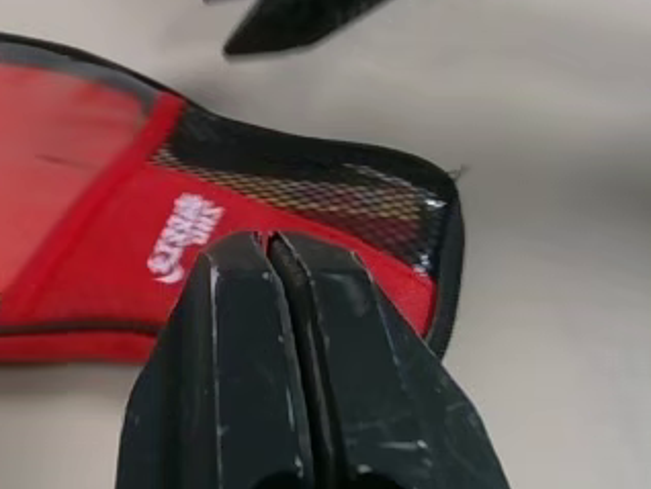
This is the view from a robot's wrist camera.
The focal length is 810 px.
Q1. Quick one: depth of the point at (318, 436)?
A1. About 6.4 cm.

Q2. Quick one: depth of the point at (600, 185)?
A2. About 34.1 cm.

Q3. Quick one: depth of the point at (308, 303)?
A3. About 7.6 cm.

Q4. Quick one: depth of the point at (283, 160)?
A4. About 29.4 cm.

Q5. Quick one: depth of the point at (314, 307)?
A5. About 7.5 cm.

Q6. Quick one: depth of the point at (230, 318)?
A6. About 7.2 cm.

